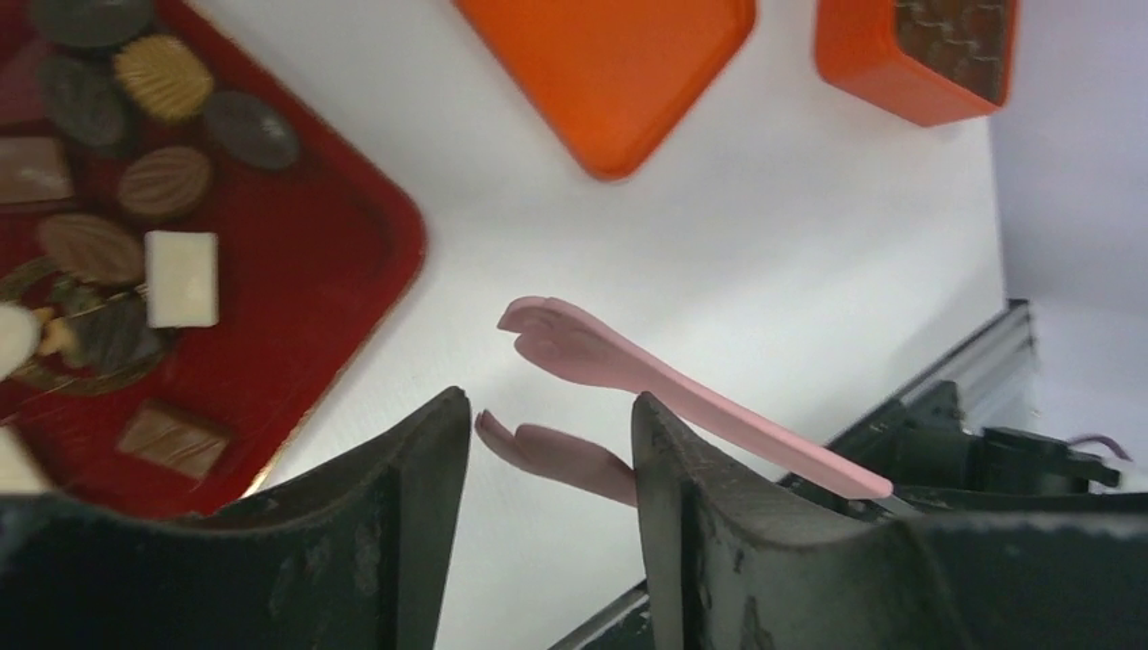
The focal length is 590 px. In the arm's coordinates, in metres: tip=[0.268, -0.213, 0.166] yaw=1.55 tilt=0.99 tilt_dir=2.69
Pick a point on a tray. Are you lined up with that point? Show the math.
Tray: pixel (317, 224)
Where the gripper would land, going straight down: (384, 354)
Offset right in the image ≈ -0.031 m
Offset up in the image ≈ 0.059 m
Image right, in the arm's axes = (cos(yaw), sin(yaw)) = (cos(1.55), sin(1.55)) = (0.021, 1.000)
Image up, in the arm's axes = (-sin(yaw), cos(yaw)) = (-1.000, 0.021)
Move = offset right × image right + offset up × image up = -0.031 × (0.021, 1.000) + 0.059 × (-1.000, 0.021) = (-0.060, -0.030) m
Goal = tip + move = (0.268, -0.213) + (-0.060, -0.030) = (0.208, -0.243) m
Length of the move = √((-0.060)² + (-0.030)²) = 0.067 m
Lined up (within 0.02 m)? 0.067 ≥ 0.02, so no
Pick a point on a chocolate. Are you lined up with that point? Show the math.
Chocolate: pixel (252, 132)
Where the gripper would land, going straight down: (384, 354)
Offset right in the image ≈ -0.058 m
Offset up in the image ≈ 0.092 m
Image right, in the arm's axes = (cos(yaw), sin(yaw)) = (cos(1.55), sin(1.55)) = (0.021, 1.000)
Image up, in the arm's axes = (-sin(yaw), cos(yaw)) = (-1.000, 0.021)
Move = offset right × image right + offset up × image up = -0.058 × (0.021, 1.000) + 0.092 × (-1.000, 0.021) = (-0.093, -0.056) m
Goal = tip + move = (0.268, -0.213) + (-0.093, -0.056) = (0.175, -0.269) m
Length of the move = √((-0.093)² + (-0.056)²) = 0.109 m
Lined up (within 0.02 m)? 0.109 ≥ 0.02, so no
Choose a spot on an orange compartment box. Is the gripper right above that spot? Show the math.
Orange compartment box: pixel (914, 54)
Where the gripper would land, going straight down: (384, 354)
Offset right in the image ≈ 0.373 m
Offset up in the image ≈ 0.218 m
Image right, in the arm's axes = (cos(yaw), sin(yaw)) = (cos(1.55), sin(1.55)) = (0.021, 1.000)
Image up, in the arm's axes = (-sin(yaw), cos(yaw)) = (-1.000, 0.021)
Move = offset right × image right + offset up × image up = 0.373 × (0.021, 1.000) + 0.218 × (-1.000, 0.021) = (-0.210, 0.378) m
Goal = tip + move = (0.268, -0.213) + (-0.210, 0.378) = (0.058, 0.165) m
Length of the move = √((-0.210)² + 0.378²) = 0.432 m
Lined up (within 0.02 m)? 0.432 ≥ 0.02, so no
